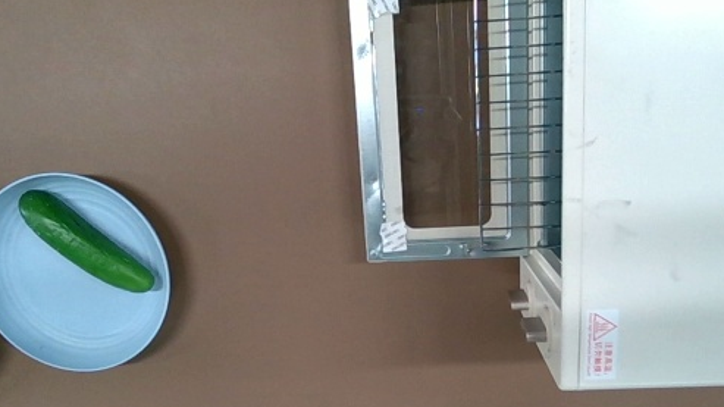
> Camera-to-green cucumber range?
Approx. 58.8 centimetres
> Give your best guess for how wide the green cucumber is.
Approx. 4.0 centimetres
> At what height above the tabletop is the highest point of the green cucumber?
Approx. 4.2 centimetres
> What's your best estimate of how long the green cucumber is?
Approx. 16.0 centimetres
